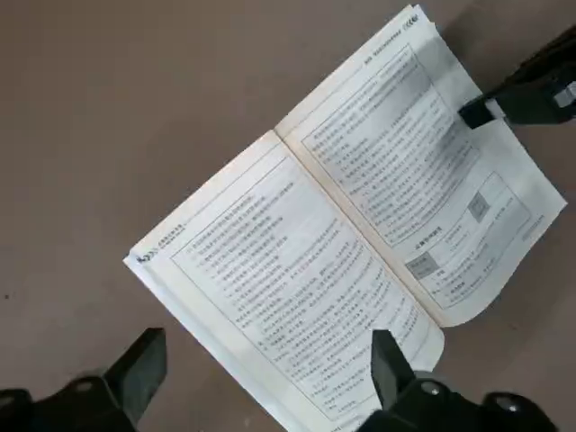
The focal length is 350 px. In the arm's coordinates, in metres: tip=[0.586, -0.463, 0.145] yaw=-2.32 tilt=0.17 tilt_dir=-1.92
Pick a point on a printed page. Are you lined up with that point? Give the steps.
Printed page: pixel (258, 265)
Spot straight below the gripper: (257, 279)
Error right in the picture ≈ 0.001 m
Error up in the picture ≈ 0.011 m
Picture right, in the arm's axes = (cos(yaw), sin(yaw)) = (cos(-2.32), sin(-2.32)) = (-0.681, -0.732)
Picture up, in the arm's axes = (-sin(yaw), cos(yaw)) = (0.732, -0.681)
Move = error right × picture right + error up × picture up = 0.001 × (-0.681, -0.732) + 0.011 × (0.732, -0.681) = (0.007, -0.008) m
Goal = tip + move = (0.586, -0.463) + (0.007, -0.008) = (0.593, -0.471) m
Length of the move = √(0.007² + (-0.008)²) = 0.011 m
Lined up (within 0.02 m)? 0.011 < 0.02, so yes
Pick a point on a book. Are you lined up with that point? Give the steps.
Book: pixel (373, 213)
Spot straight below the gripper: (257, 279)
Error right in the picture ≈ 0.097 m
Error up in the picture ≈ 0.047 m
Picture right, in the arm's axes = (cos(yaw), sin(yaw)) = (cos(-2.32), sin(-2.32)) = (-0.681, -0.732)
Picture up, in the arm's axes = (-sin(yaw), cos(yaw)) = (0.732, -0.681)
Move = error right × picture right + error up × picture up = 0.097 × (-0.681, -0.732) + 0.047 × (0.732, -0.681) = (-0.032, -0.103) m
Goal = tip + move = (0.586, -0.463) + (-0.032, -0.103) = (0.554, -0.566) m
Length of the move = √((-0.032)² + (-0.103)²) = 0.108 m
Lined up (within 0.02 m)? 0.108 ≥ 0.02, so no
